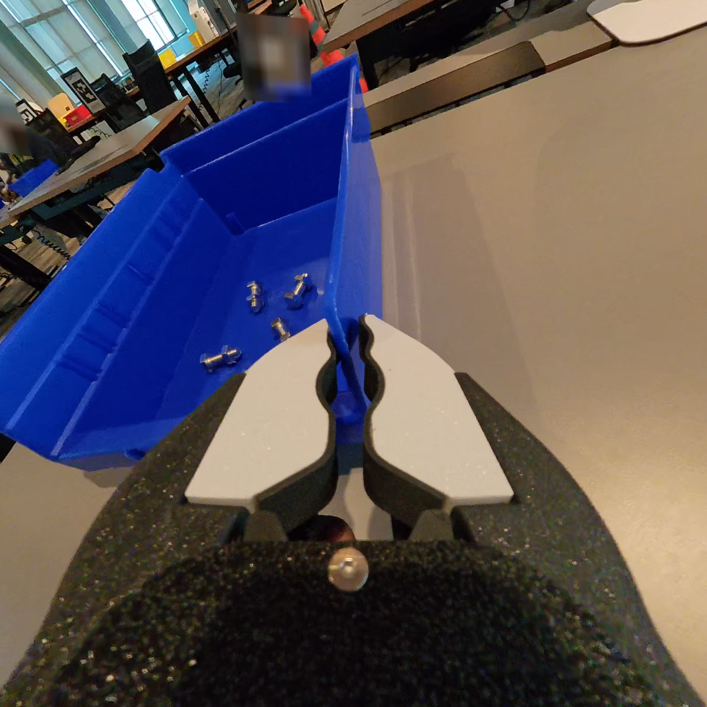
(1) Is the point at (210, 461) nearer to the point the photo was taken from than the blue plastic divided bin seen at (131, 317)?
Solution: yes
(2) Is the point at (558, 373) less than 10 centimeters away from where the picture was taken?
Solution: no
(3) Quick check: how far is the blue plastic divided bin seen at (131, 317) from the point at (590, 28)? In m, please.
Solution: 0.550 meters or so.
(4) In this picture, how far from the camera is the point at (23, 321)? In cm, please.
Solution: Estimated at 19.6 centimeters.
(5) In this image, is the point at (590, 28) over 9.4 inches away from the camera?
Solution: yes
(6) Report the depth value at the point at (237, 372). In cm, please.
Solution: Roughly 25.4 centimeters from the viewpoint.
